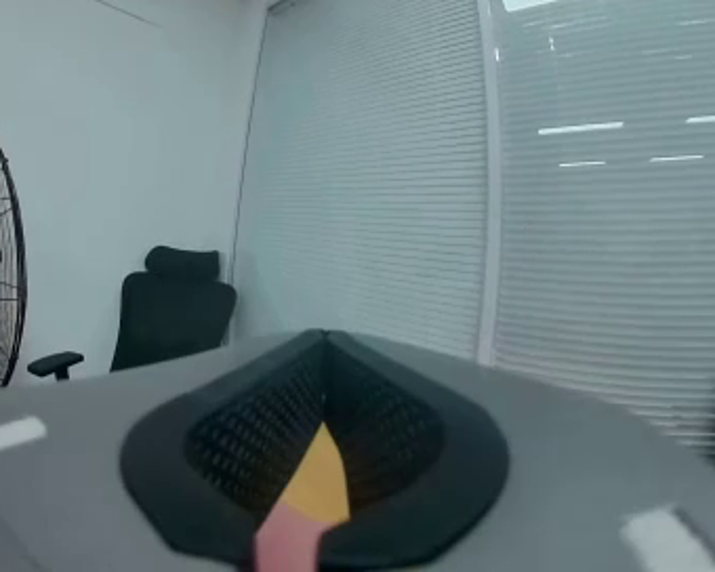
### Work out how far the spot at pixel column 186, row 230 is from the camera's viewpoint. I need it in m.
1.453 m

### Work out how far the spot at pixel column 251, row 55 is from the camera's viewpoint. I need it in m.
1.291 m

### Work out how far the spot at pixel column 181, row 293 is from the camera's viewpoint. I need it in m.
1.322 m

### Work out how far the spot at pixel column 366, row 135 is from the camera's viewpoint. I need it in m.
0.977 m

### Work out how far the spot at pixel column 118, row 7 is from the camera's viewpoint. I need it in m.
0.859 m

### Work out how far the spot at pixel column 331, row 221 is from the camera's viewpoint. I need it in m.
1.093 m

